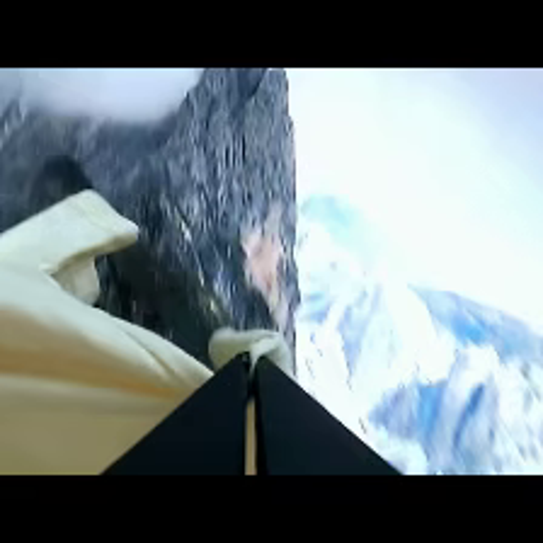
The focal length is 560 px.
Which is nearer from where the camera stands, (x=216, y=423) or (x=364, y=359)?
(x=216, y=423)

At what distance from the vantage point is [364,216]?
18.19 inches

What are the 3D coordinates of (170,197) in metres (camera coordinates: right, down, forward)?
(-0.055, -0.086, 0.465)

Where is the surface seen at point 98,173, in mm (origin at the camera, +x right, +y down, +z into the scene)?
(-116, -107, 468)

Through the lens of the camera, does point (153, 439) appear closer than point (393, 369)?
Yes

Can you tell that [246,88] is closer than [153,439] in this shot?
No

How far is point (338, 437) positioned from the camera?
0.111m

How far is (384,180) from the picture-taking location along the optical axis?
46.7 cm

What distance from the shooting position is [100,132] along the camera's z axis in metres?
0.475

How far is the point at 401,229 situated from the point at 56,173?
0.956 feet

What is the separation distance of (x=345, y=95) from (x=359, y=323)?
0.655 feet

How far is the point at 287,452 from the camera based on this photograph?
0.345 feet

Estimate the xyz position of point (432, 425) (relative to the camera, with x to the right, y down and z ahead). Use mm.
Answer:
(148, 94, 419)

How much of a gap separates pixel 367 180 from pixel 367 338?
0.440ft

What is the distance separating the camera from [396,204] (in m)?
0.463

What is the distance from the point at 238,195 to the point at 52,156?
0.530ft

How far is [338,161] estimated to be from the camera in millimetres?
472

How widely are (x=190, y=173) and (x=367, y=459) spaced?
397 millimetres

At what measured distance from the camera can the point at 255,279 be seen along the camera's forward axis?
452 millimetres

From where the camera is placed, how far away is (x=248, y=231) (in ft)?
1.514
